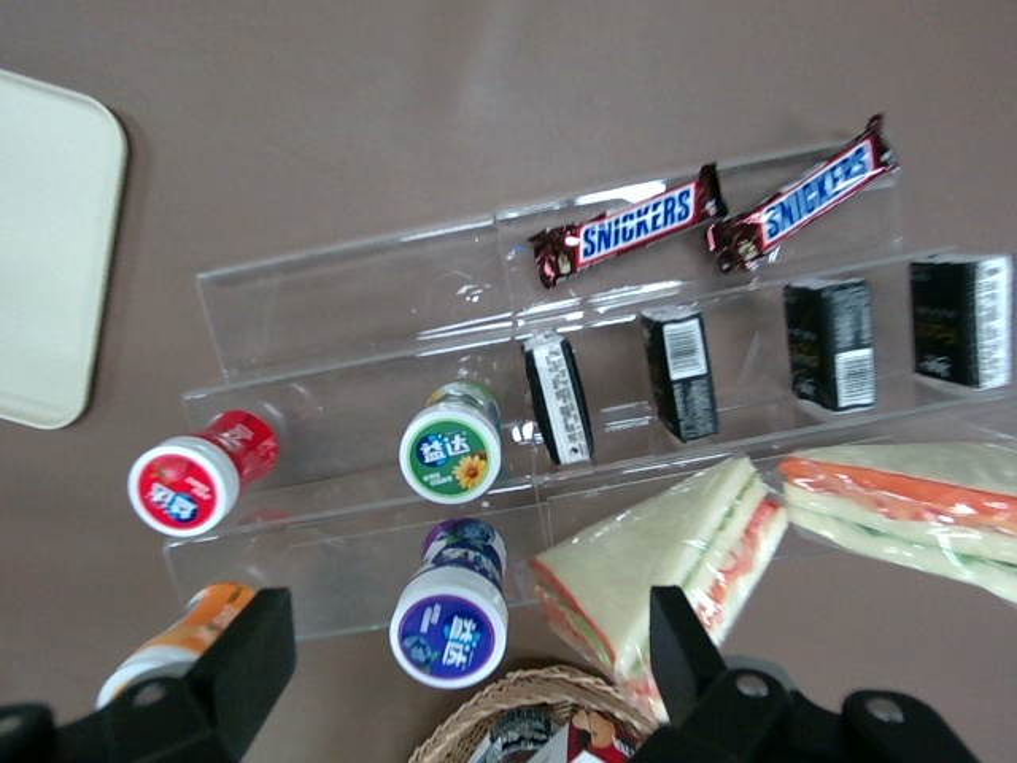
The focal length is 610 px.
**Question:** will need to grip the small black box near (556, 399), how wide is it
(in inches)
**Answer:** 1.2 in

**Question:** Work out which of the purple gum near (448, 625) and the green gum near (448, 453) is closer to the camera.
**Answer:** the purple gum

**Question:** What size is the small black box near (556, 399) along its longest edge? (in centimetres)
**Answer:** 7.6 cm

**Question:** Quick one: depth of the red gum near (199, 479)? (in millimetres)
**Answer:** 336 mm

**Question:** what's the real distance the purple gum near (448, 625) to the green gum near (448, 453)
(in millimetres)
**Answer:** 89 mm

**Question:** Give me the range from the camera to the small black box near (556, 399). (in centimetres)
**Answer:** 35.4 cm

